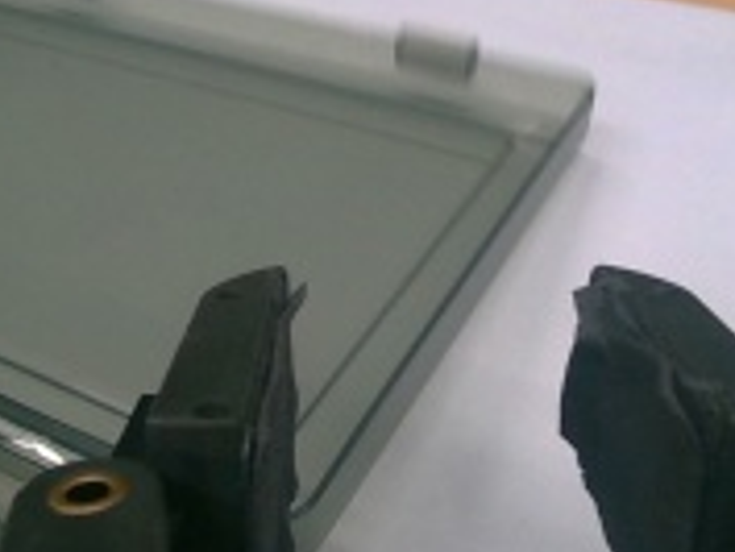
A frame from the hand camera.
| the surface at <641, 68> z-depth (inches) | 9.3 |
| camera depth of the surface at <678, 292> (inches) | 3.7 |
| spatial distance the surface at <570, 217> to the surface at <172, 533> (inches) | 5.7 |
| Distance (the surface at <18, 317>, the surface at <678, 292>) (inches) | 5.5 |
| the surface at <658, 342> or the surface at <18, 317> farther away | surface at <18, 317> |
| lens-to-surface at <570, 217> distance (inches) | 7.8 |
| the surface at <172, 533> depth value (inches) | 2.7 |
